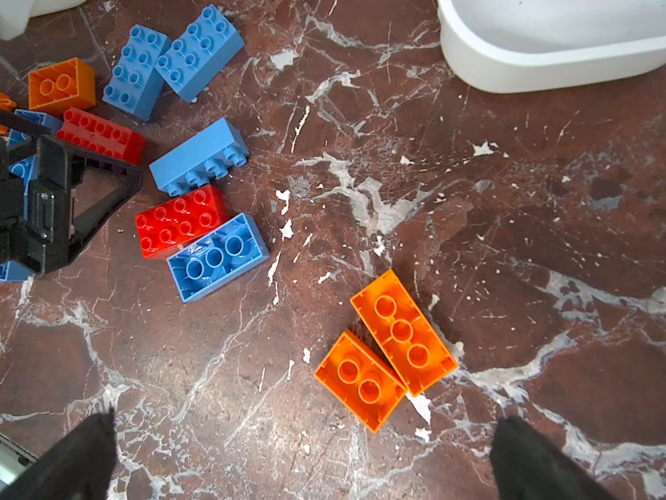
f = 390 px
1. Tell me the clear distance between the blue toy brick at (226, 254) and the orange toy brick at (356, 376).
7.0 centimetres
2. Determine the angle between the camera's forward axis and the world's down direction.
8°
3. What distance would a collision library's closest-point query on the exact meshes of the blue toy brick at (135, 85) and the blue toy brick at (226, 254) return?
10.6 centimetres
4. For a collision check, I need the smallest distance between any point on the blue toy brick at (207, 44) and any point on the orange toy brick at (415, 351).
18.8 centimetres
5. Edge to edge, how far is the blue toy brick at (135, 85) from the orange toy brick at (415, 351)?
20.8 centimetres
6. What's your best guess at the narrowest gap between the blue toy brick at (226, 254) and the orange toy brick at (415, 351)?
6.5 centimetres
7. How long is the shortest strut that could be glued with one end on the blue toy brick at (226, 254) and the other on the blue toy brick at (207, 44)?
9.9 centimetres
